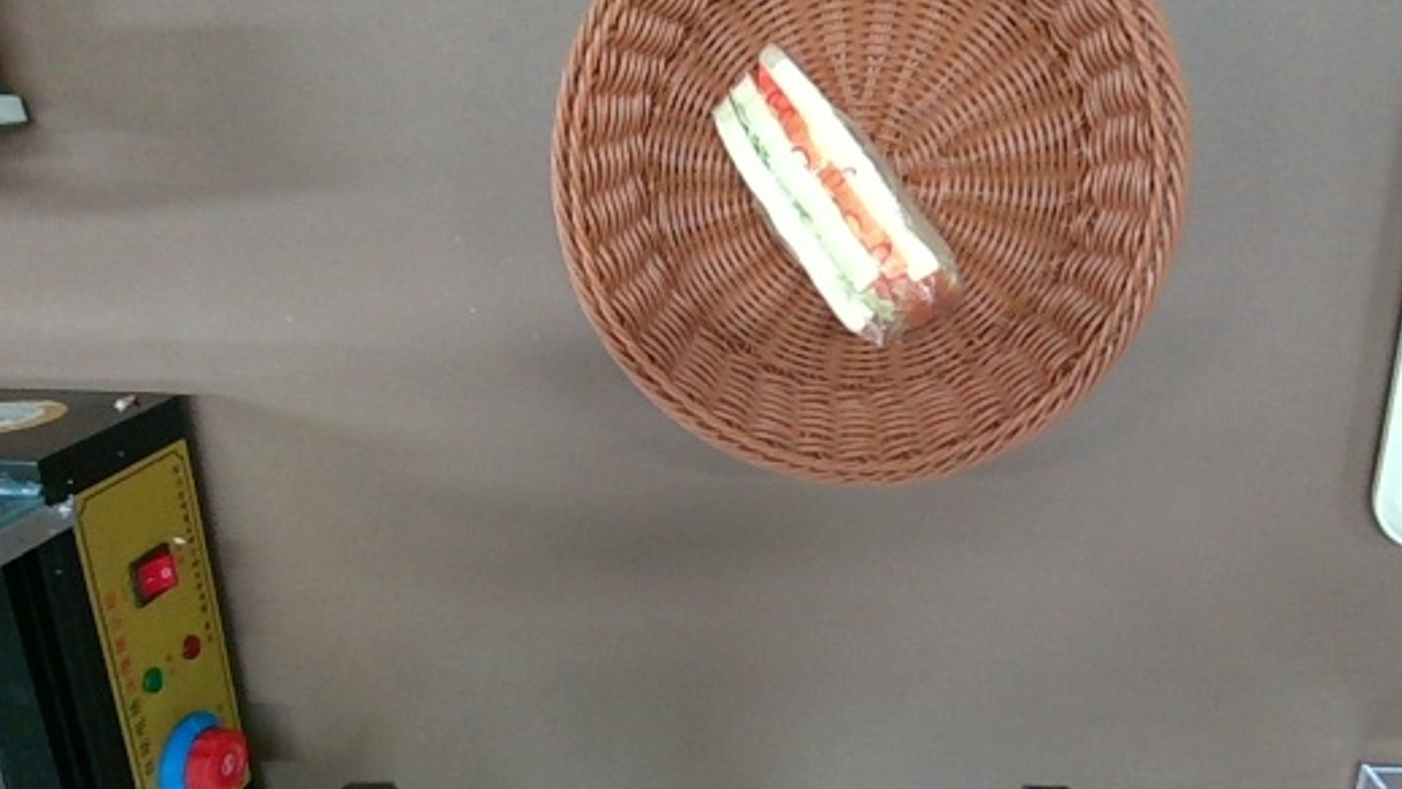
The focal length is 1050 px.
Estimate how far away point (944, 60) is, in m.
0.502
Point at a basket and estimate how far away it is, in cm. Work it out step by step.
Pixel: (960, 6)
Endpoints: (590, 14), (1151, 294)
Span in the image = sqrt((1151 - 590)^2 + (294 - 14)^2) = 627 px
True span ≈ 28.7 cm
Depth = focal length * true span / span in the image = 1050 * 28.7 / 627 = 48.1 cm
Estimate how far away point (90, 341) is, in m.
0.589
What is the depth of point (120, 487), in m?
0.538
